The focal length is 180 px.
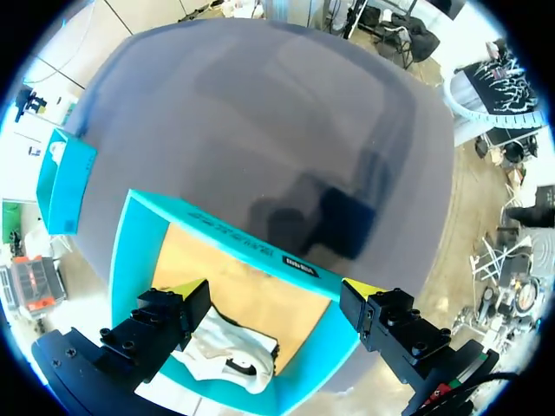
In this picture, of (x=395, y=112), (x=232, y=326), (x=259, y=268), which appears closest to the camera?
(x=259, y=268)

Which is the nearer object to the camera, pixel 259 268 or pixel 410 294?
pixel 259 268

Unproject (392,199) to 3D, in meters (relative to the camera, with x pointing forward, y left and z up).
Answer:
(0.327, -0.242, 0.026)

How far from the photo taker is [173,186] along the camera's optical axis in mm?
336

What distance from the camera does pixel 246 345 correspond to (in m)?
0.260

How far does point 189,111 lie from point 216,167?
0.555 ft

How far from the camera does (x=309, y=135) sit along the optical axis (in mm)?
335

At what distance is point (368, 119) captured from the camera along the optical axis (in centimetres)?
33.5

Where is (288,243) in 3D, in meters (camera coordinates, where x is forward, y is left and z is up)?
(0.327, -0.022, -0.057)

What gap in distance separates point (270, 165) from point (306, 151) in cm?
7.4

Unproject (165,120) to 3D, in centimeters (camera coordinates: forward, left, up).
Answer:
(34.4, 26.7, 22.0)

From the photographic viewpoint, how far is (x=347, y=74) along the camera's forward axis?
0.341 m

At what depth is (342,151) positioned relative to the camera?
0.333m

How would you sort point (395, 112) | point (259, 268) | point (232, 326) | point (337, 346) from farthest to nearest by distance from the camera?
point (395, 112), point (232, 326), point (337, 346), point (259, 268)

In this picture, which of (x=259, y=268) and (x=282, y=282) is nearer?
(x=259, y=268)

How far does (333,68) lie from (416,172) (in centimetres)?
32.5

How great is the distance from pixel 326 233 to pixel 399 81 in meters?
0.497

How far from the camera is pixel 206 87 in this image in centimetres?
34.5

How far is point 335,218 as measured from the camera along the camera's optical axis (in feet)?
1.074

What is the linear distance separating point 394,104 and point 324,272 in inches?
17.28

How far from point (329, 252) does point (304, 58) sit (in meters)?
0.471

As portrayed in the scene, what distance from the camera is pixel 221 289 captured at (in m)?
0.322
